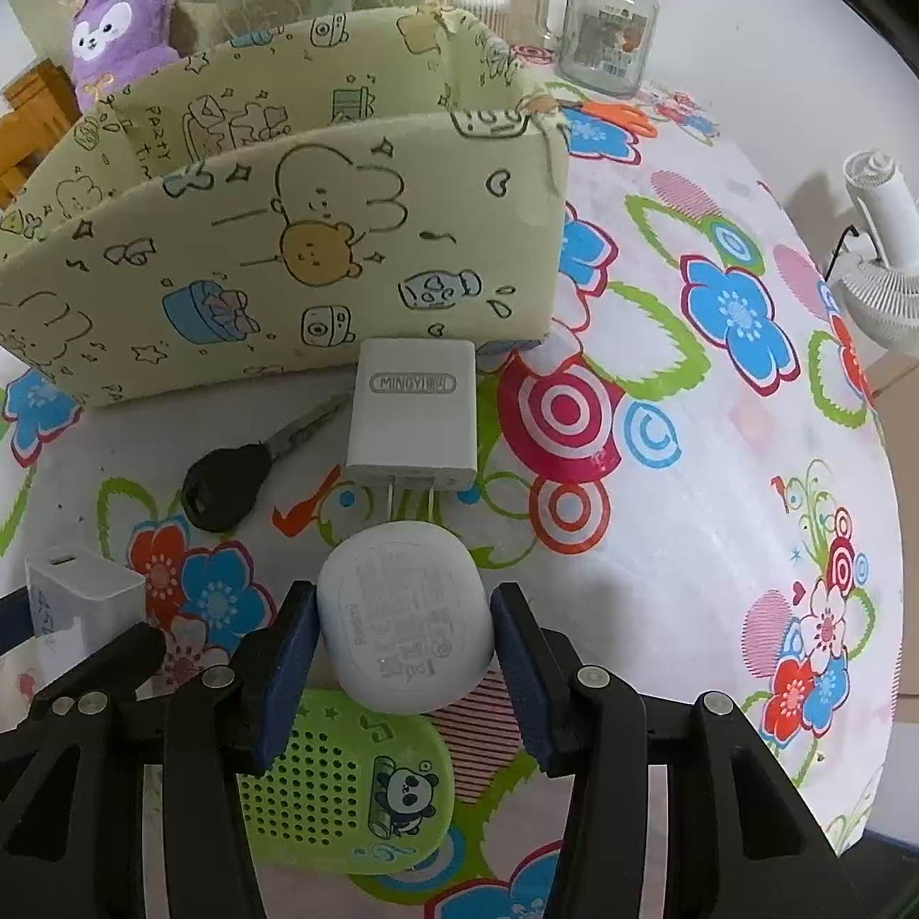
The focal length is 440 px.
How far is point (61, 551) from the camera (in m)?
0.117
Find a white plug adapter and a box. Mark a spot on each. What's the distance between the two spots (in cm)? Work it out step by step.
White plug adapter: pixel (414, 390), depth ≈ 13.4 cm
Box: pixel (296, 193), depth ≈ 7.9 cm
Difference in the image plane ≈ 4.5 cm
Depth difference = 13.4 − 7.9 = 5.5 cm
Straight-line distance = √(difference in the image plane² + depth difference²) = √(4.5² + 5.5²) = 7.1 cm
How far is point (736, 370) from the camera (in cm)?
15.5
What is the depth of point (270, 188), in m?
0.077
